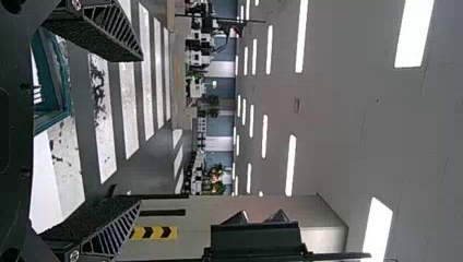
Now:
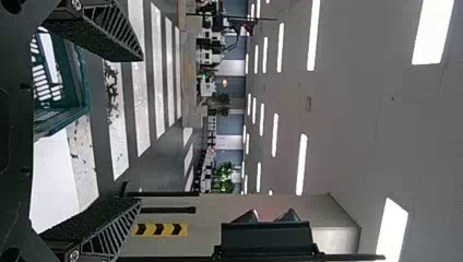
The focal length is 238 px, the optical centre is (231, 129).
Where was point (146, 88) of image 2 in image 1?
[134, 90]
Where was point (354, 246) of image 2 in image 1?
[341, 245]
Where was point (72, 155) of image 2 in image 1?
[56, 158]
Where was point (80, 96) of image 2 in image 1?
[60, 99]
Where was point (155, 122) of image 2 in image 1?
[144, 124]
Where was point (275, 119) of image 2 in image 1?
[265, 120]
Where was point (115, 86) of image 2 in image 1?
[102, 88]
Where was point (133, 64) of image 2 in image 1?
[121, 65]
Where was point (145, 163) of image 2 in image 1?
[134, 165]
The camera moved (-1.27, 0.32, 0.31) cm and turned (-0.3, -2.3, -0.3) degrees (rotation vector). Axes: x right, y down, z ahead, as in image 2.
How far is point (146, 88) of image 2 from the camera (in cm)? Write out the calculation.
Same point in image 1: (134, 90)
Lens distortion: small
With the camera's turn undone = (134, 90) rotated by (0.3, 2.3, 0.3) degrees = (145, 89)
Shift in x = 145 - 146 = -1 px, too small to triangulate
Depth by eye ≈ 355.2 cm
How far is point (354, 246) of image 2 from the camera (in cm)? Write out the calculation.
Same point in image 1: (341, 245)
Lens distortion: small
With the camera's turn undone = (341, 245) rotated by (0.3, 2.3, 0.3) degrees = (352, 246)
Shift in x = 352 - 354 = -2 px, too small to triangulate
Depth by eye ≈ 264.3 cm
